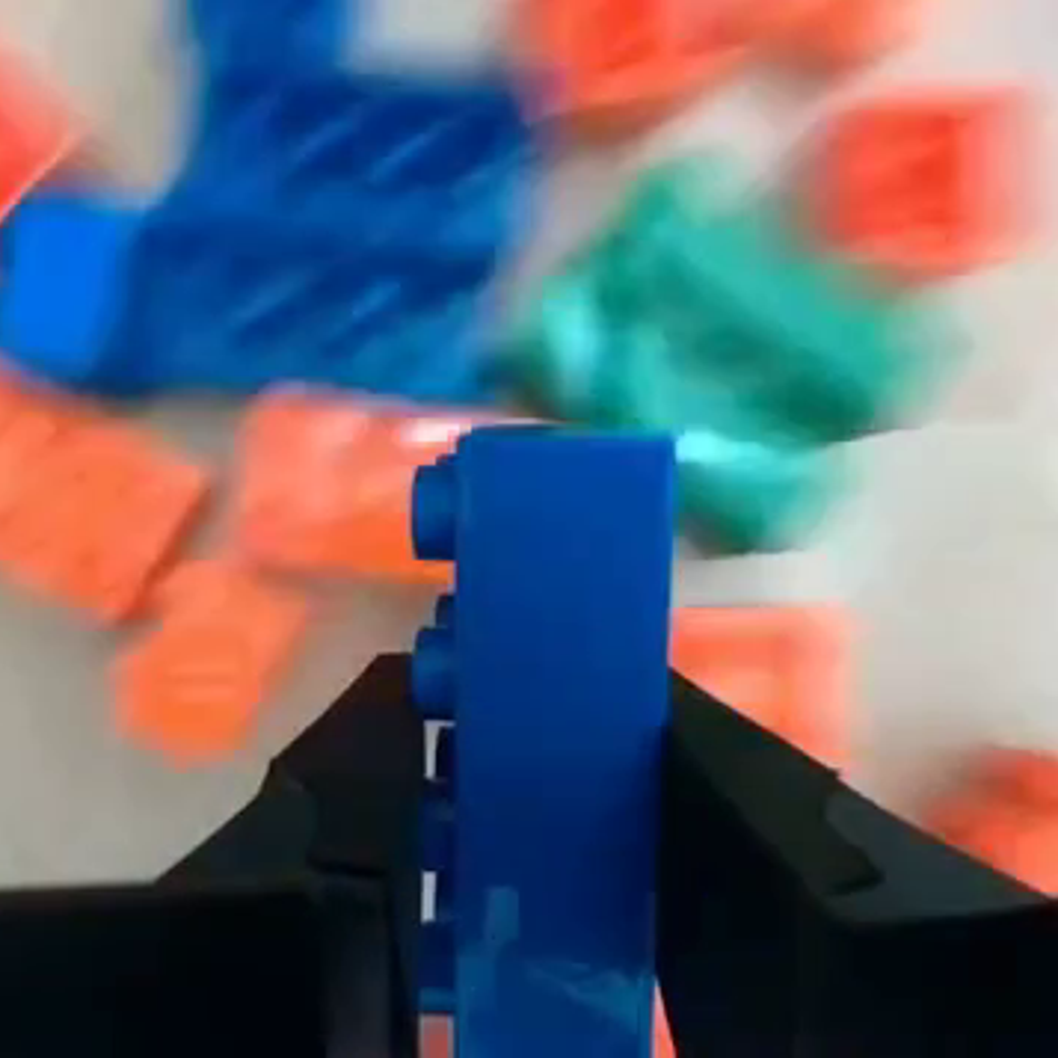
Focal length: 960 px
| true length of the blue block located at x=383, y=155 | 6.1 centimetres |
